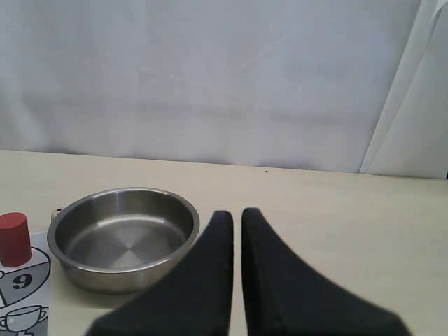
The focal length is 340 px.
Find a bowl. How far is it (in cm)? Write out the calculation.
Location: (104, 276)
Edges: (50, 249), (199, 230)
Size in the image = sqrt((199 - 50)^2 + (249 - 230)^2) = 150 px
Actual size: about 16.7 cm
Depth = focal length * actual size / size in the image = 340 * 16.7 / 150 = 37.9 cm
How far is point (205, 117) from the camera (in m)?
0.67
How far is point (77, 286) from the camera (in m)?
0.39
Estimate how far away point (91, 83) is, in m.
0.64
